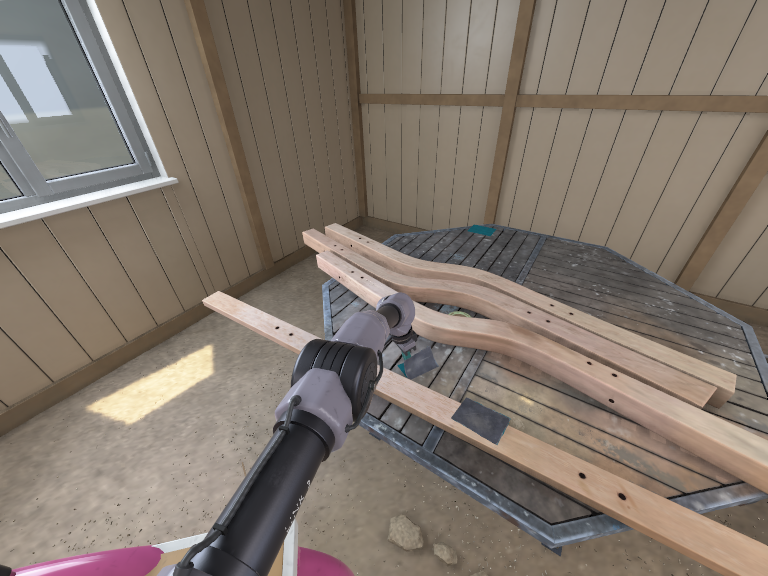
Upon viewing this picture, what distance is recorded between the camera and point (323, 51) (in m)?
2.656

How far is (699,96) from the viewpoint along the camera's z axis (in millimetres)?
1829

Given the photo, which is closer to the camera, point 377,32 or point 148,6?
point 148,6

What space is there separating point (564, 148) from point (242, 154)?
2.410 metres

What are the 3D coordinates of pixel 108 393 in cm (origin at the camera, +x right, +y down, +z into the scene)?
(-166.5, 63.7, 187.1)

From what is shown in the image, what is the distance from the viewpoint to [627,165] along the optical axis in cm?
219.4

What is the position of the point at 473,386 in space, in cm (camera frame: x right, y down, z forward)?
(27.0, 29.7, 93.3)

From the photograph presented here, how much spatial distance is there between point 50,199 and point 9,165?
7.64 inches

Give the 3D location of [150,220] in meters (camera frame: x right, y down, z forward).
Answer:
(-1.482, -0.428, 1.965)

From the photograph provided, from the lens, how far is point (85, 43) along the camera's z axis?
155.7 cm

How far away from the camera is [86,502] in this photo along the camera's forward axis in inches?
54.72

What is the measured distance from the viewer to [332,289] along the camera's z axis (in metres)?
1.385

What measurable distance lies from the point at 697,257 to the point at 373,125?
288.5 centimetres

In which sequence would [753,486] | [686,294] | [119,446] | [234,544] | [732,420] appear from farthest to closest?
[119,446], [686,294], [732,420], [753,486], [234,544]

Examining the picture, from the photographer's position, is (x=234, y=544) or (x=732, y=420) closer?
(x=234, y=544)

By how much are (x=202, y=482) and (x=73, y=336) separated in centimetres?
121.7

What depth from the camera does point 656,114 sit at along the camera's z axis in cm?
199.2

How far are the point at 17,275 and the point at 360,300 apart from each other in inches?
69.57

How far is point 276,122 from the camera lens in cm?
248.8

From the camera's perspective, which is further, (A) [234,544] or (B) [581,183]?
(B) [581,183]

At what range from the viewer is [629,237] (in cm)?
239.5

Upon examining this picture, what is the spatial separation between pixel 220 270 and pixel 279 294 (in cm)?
49.1

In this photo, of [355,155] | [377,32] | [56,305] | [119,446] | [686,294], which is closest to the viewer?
[686,294]
